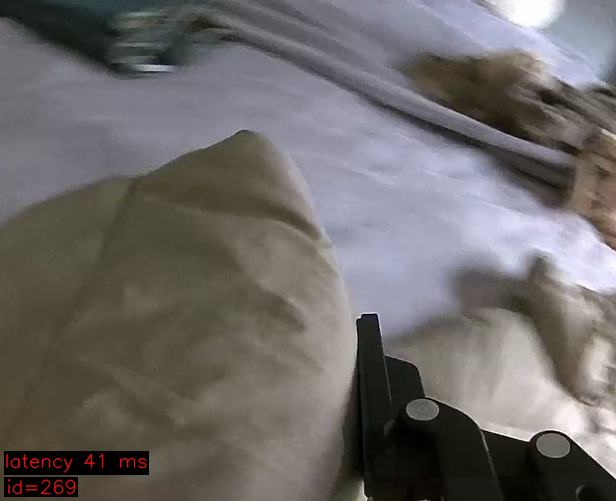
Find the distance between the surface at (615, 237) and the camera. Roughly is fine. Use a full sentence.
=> The camera's distance to the surface at (615, 237) comes out to 529 mm.
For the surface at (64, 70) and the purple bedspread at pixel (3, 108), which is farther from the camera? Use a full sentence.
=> Comparing the surface at (64, 70) with the purple bedspread at pixel (3, 108), the object at greater depth is the surface at (64, 70).
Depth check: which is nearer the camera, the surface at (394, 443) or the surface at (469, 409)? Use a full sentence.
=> The nearer to the camera, of the surface at (394, 443) and the surface at (469, 409), is the surface at (394, 443).
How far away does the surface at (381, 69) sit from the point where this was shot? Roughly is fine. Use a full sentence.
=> The range from the camera to the surface at (381, 69) is 482 mm.
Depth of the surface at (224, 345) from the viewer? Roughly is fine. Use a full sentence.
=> The surface at (224, 345) appears at a camera distance of 89 mm.
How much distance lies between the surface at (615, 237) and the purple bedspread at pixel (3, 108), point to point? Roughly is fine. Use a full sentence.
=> Measured point to point, the surface at (615, 237) and the purple bedspread at pixel (3, 108) are 781 mm apart.
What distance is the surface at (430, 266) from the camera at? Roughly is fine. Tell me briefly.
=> The depth of the surface at (430, 266) is 339 mm.
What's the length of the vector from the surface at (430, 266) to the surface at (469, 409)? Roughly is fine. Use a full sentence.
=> From the surface at (430, 266) to the surface at (469, 409) it is 131 mm.
